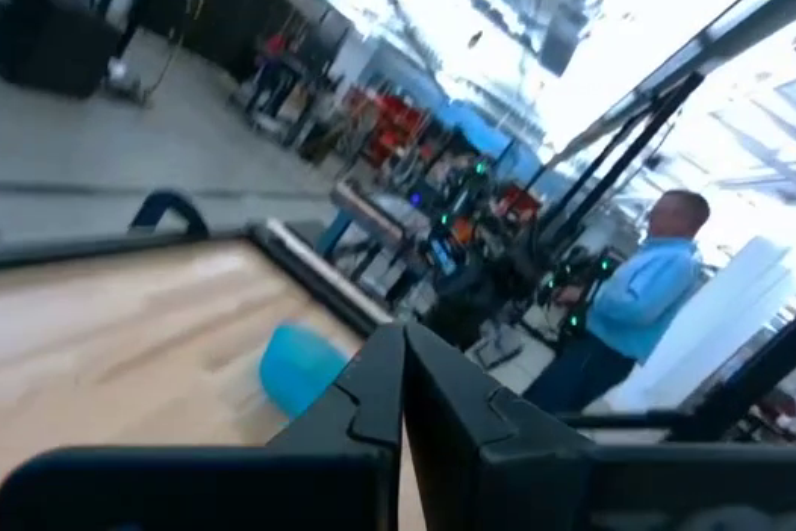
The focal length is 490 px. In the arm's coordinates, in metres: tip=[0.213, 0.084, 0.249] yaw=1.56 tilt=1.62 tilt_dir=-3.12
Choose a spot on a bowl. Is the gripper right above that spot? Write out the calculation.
Bowl: pixel (301, 365)
Where the gripper would land: below the picture
Offset right in the picture ≈ 0.052 m
Offset up in the picture ≈ 0.377 m
Picture right, in the arm's axes = (cos(yaw), sin(yaw)) = (cos(1.56), sin(1.56)) = (0.011, 1.000)
Picture up, in the arm's axes = (-sin(yaw), cos(yaw)) = (-1.000, 0.011)
Move = offset right × picture right + offset up × picture up = 0.052 × (0.011, 1.000) + 0.377 × (-1.000, 0.011) = (-0.376, 0.056) m
Goal = tip + move = (0.213, 0.084) + (-0.376, 0.056) = (-0.163, 0.140) m
Length of the move = √((-0.376)² + 0.056²) = 0.380 m
Lined up (within 0.02 m)? 0.380 ≥ 0.02, so no
